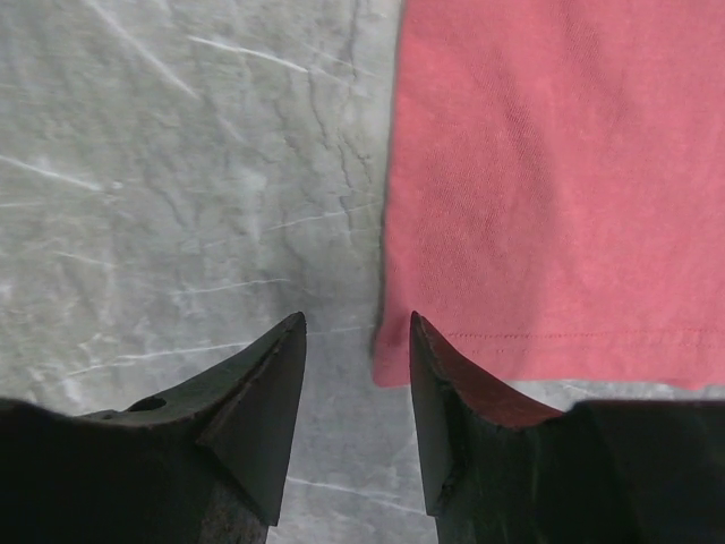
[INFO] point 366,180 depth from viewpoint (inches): 5.4
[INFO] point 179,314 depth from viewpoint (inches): 5.9
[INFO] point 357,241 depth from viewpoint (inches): 5.7
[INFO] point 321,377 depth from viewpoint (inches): 6.6
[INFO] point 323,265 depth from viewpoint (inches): 5.8
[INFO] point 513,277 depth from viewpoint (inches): 6.2
